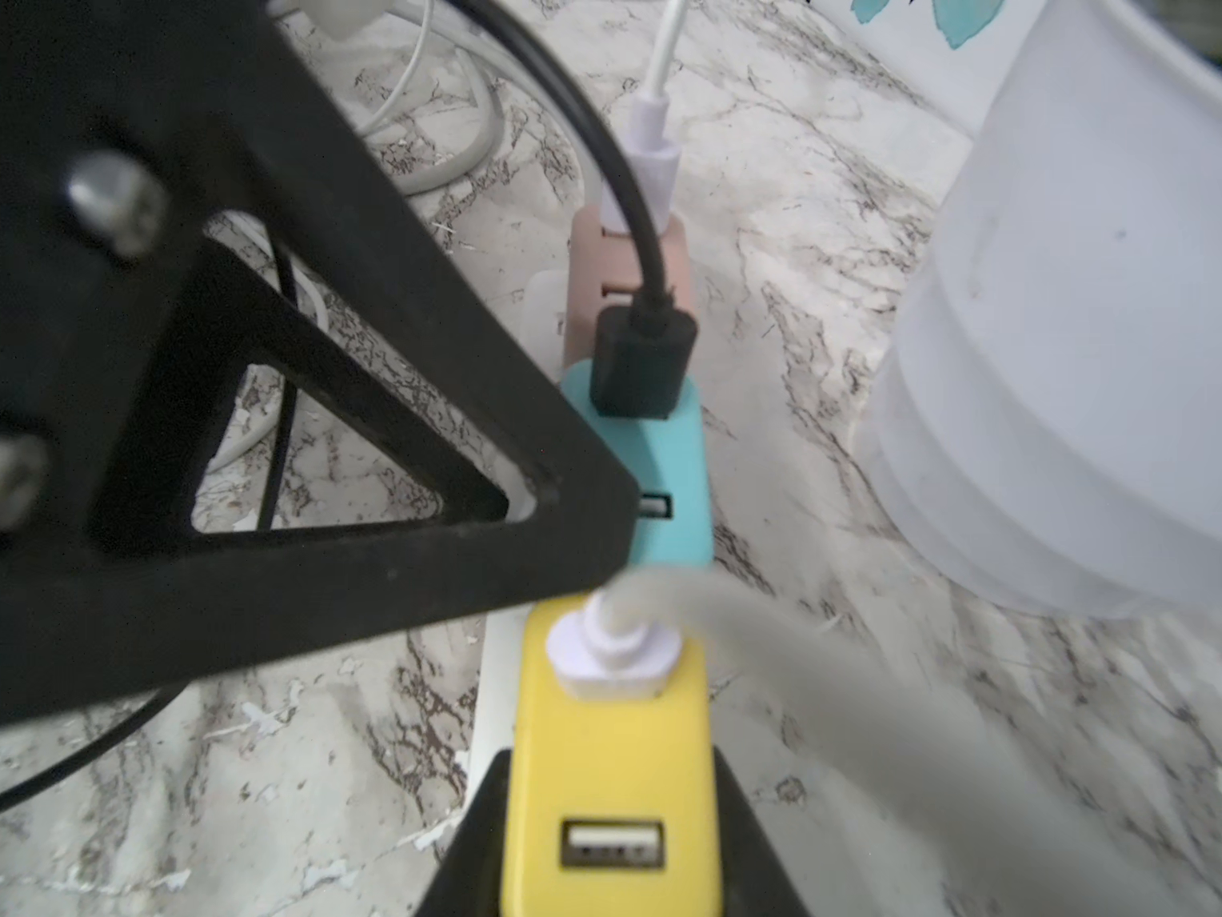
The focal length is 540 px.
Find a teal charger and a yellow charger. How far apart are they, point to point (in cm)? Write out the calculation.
Teal charger: at (661, 448), depth ≈ 8.6 cm
Yellow charger: at (613, 865), depth ≈ 6.4 cm
Gap across the image ≈ 4.8 cm
Depth gap = 8.6 - 6.4 = 2.2 cm
Straight-line distance = √(gap across the image² + depth gap²) = √(4.8² + 2.2²) = 5.3 cm
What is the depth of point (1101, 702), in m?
0.146
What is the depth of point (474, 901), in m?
0.064
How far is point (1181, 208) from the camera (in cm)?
7.4
